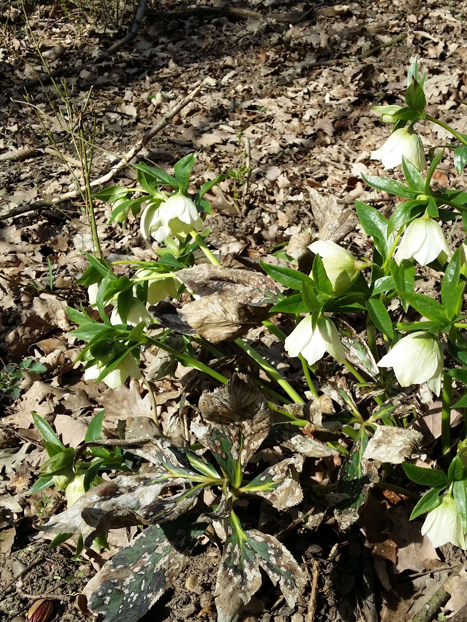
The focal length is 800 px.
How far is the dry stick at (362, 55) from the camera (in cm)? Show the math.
Edge pixels: (300, 67), (406, 35)
True size ≈ 22.9 cm
Apparent size = sqrt((406 - 300)^2 + (67 - 35)^2) = 111 px
Depth = focal length * true size / apparent size = 800 * 22.9 / 111 = 165.0 cm
